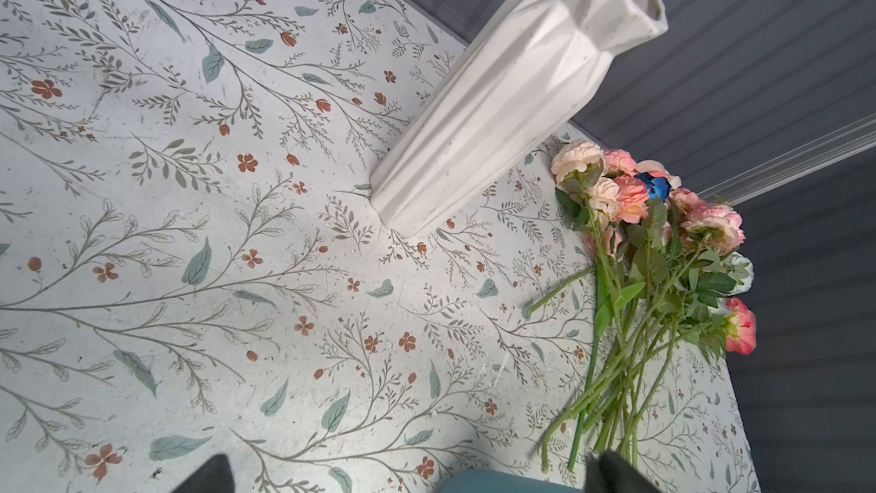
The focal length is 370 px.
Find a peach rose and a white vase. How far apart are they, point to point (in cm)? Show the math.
Peach rose: at (579, 154), depth ≈ 50.4 cm
White vase: at (529, 71), depth ≈ 21.1 cm
Gap across the image ≈ 16.9 cm
Depth gap = 50.4 - 21.1 = 29.3 cm
Straight-line distance = √(gap across the image² + depth gap²) = √(16.9² + 29.3²) = 33.8 cm
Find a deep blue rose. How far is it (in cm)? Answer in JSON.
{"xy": [659, 189], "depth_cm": 57.7}
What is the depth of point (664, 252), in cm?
54.8
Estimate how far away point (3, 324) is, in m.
0.200
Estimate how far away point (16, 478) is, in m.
0.184
